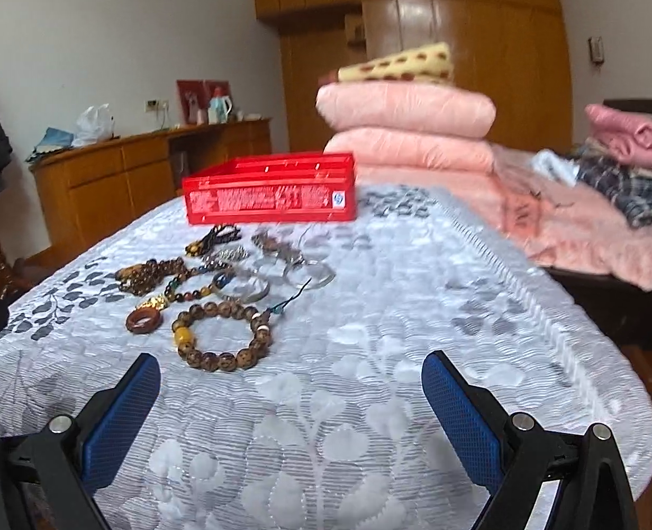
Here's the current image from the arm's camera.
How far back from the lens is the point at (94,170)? Roughly 1344 mm.
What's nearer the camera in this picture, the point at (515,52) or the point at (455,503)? The point at (455,503).
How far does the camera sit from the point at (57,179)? Roughly 1219 mm.
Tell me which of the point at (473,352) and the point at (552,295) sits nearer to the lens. The point at (473,352).
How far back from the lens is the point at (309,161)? Roughly 617 mm.
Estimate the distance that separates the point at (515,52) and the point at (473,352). Roughly 3801 mm.
